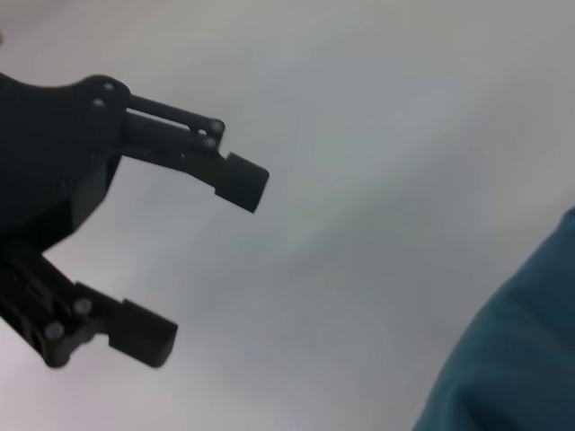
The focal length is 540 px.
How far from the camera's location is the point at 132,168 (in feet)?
1.273

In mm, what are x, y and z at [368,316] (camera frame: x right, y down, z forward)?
(42, 54, 297)

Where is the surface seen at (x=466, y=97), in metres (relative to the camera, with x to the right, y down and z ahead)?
(0.112, -0.077, 0.353)

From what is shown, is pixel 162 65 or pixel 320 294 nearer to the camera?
pixel 320 294

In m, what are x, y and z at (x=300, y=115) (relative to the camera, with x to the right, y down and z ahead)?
(0.005, -0.070, 0.375)

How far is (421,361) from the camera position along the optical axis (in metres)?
0.280

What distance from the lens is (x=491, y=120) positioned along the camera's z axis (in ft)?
1.116

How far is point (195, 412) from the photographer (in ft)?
0.967

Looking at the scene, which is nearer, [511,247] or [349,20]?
[511,247]

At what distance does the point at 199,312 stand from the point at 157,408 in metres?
0.056

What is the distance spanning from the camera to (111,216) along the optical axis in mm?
371

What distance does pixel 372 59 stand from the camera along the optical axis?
1.262ft

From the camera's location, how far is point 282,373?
29.3 cm

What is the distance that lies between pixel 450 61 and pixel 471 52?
1.5cm

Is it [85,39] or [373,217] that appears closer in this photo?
[373,217]

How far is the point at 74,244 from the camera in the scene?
0.365 meters

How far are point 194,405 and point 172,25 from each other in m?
0.304

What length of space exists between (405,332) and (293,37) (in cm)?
23.7

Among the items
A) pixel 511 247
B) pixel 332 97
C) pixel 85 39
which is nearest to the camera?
pixel 511 247

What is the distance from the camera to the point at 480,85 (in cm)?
35.5

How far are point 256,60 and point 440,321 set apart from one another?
9.22 inches

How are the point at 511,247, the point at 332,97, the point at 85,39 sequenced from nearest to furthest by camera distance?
1. the point at 511,247
2. the point at 332,97
3. the point at 85,39

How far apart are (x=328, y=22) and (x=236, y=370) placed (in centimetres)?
26.0
